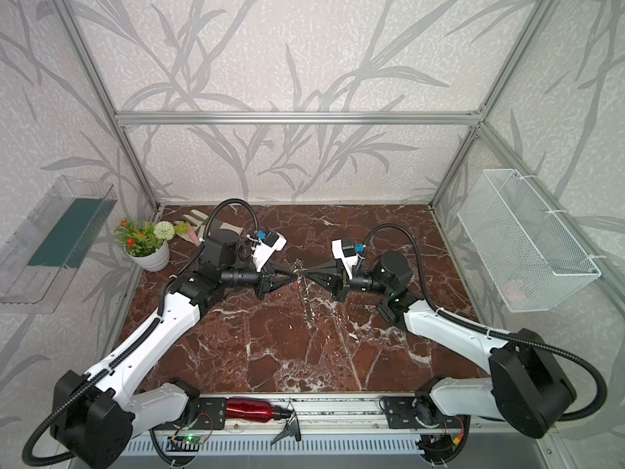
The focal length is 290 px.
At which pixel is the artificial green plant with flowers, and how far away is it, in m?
(142, 238), 0.884 m
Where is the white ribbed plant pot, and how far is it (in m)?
(157, 261), 0.978 m
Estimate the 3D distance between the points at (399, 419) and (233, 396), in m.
0.430
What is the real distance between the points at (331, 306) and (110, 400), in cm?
68.0
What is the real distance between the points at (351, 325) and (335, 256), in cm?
37.5
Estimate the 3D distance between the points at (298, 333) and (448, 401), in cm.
41.0
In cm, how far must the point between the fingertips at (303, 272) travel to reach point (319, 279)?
4.2
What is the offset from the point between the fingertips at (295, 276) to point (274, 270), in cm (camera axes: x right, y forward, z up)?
-4.7, -4.6, 2.0
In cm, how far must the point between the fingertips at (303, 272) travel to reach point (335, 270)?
7.8
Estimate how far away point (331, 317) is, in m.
0.923
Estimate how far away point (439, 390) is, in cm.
62.5
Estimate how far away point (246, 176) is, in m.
1.188
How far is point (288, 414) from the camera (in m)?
0.731
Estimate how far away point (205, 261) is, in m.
0.585
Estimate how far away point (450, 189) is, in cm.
118.3
